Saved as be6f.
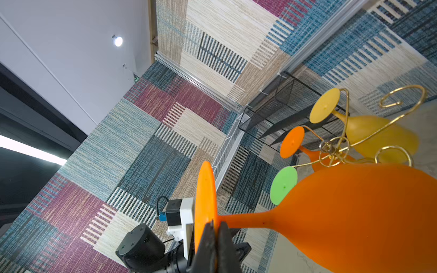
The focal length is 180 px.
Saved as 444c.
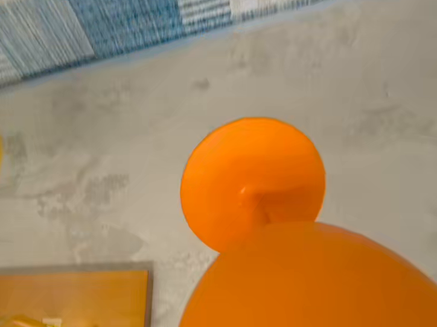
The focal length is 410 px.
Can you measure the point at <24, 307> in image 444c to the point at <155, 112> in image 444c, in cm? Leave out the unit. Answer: 27.8
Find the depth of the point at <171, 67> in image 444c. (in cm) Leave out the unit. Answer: 57.6
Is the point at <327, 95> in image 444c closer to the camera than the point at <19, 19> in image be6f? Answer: yes
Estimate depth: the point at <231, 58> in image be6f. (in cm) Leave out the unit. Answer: 76.7
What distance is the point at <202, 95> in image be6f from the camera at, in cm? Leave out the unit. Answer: 100.1
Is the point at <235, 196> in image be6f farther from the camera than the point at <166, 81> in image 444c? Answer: yes
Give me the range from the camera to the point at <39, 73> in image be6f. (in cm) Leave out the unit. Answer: 161.3
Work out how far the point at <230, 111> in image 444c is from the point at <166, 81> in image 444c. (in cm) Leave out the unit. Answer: 10.7
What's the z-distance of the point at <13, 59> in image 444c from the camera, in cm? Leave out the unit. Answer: 62.3
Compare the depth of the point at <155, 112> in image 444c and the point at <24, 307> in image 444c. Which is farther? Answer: point at <155, 112> in image 444c
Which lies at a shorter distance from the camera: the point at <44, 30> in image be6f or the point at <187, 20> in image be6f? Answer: point at <187, 20> in image be6f
